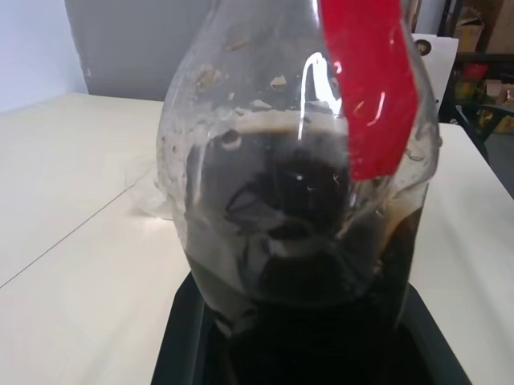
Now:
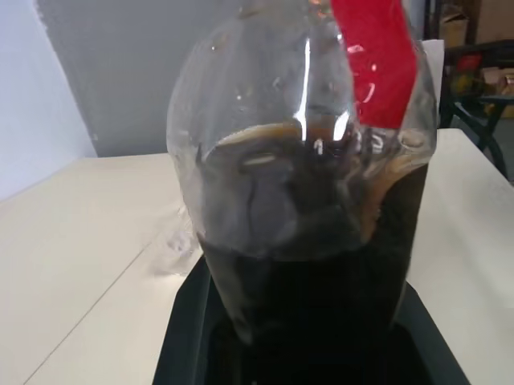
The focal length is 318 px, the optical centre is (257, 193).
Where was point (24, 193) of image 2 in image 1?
[3, 117]
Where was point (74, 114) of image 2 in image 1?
[67, 43]
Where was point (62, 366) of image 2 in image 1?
[27, 289]
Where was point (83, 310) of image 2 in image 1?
[56, 239]
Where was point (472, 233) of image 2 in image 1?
[460, 223]
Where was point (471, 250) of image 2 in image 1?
[456, 238]
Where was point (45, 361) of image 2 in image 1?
[9, 281]
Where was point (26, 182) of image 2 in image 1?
[7, 106]
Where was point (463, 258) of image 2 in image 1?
[448, 245]
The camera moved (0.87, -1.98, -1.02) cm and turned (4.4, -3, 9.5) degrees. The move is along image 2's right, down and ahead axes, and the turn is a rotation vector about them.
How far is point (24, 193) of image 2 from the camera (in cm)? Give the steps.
In image 1: (3, 117)
Lens distortion: too large to triangulate
Depth ~ 62.1 cm
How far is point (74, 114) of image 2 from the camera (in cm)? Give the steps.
In image 1: (67, 43)
Lens distortion: small
Corrected for the turn = (67, 43) rotated by (-4.4, 3, -9.5) degrees = (75, 105)
Disparity in y = 105 - 114 = -9 px, too small to triangulate
Depth ~ 75.3 cm
